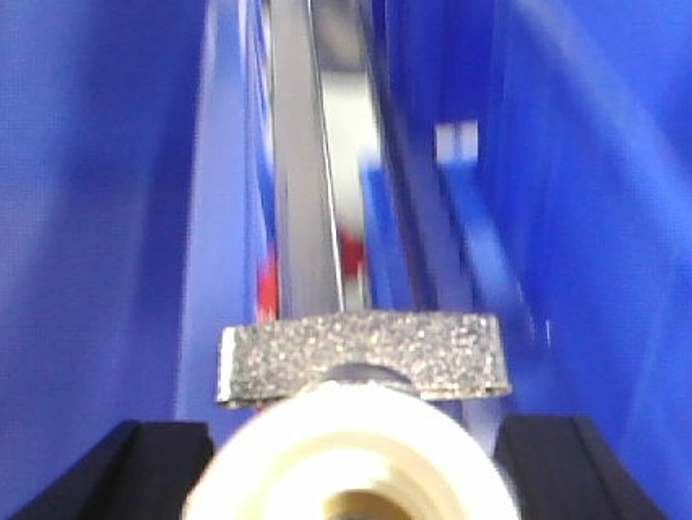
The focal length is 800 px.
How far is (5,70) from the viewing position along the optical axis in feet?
1.53

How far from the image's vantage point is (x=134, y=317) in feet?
1.36

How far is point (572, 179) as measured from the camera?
0.36m

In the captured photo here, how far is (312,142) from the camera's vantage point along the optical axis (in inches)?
22.39

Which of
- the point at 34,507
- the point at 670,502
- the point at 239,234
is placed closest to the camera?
the point at 34,507

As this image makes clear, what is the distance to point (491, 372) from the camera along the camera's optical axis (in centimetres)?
11.1

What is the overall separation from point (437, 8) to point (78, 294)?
29.0 cm

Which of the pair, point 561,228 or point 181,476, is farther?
point 561,228

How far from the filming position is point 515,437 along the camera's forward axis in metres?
0.10

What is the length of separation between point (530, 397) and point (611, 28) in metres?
0.27

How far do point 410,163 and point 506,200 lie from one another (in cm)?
9.5

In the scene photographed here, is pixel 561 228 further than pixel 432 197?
No

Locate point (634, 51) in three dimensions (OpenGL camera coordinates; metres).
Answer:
(0.193, 0.140, -0.534)

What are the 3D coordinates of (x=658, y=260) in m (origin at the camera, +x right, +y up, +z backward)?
(0.109, 0.000, -0.279)

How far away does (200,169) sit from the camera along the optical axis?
0.24 meters

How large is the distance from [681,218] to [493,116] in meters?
0.23

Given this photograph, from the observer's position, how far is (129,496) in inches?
3.60

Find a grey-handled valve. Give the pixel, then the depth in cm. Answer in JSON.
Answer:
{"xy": [351, 512], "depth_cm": 9.6}
